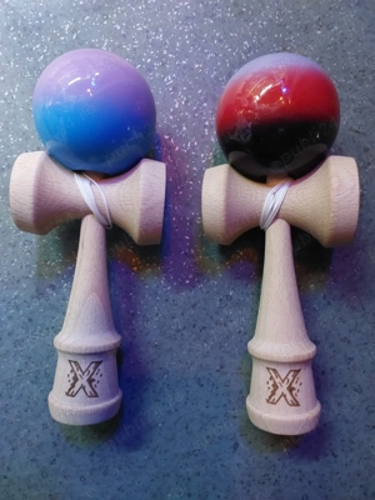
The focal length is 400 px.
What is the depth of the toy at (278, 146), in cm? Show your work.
Endpoints: (318, 66), (249, 419)
Real span: about 17.9 cm
Span in the image = sqrt((318 - 249)^2 + (419 - 66)^2) = 360 px
Distance from the camera = focal length * real span / span in the image = 400 * 17.9 / 360 = 19.9 cm
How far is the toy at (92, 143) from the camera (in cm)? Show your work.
Endpoints: (88, 48), (88, 424)
Real span: about 19.0 cm
Span in the image = 424 - 48 = 376 px
Distance from the camera = focal length * real span / span in the image = 400 * 19.0 / 376 = 20.2 cm
